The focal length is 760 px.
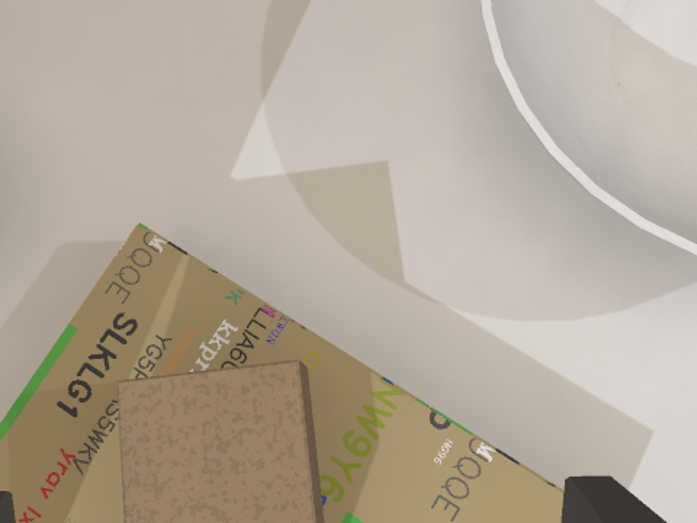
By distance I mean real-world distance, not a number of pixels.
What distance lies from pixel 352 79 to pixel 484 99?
5.2cm

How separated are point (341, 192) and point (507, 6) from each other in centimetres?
8.8

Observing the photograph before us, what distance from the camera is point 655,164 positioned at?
287 mm

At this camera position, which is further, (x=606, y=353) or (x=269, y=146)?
(x=269, y=146)

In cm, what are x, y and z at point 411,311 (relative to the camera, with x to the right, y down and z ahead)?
(2.3, 1.9, 28.4)

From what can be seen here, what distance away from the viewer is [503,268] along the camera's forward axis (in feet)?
0.941

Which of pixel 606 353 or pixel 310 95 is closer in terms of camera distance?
pixel 606 353

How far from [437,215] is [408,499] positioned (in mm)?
105

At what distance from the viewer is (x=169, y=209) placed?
295 millimetres

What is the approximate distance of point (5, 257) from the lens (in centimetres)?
29.3

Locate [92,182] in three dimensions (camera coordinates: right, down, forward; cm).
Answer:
(-10.2, -3.1, 29.8)

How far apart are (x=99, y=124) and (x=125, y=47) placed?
3.5 centimetres

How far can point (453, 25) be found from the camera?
308 mm

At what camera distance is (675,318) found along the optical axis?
281 millimetres

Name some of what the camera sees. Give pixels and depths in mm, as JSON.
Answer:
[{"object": "bowl", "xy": [652, 111], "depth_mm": 294}, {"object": "box", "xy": [219, 446], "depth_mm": 215}]

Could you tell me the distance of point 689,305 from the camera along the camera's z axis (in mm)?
282

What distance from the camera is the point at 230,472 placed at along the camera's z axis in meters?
0.214
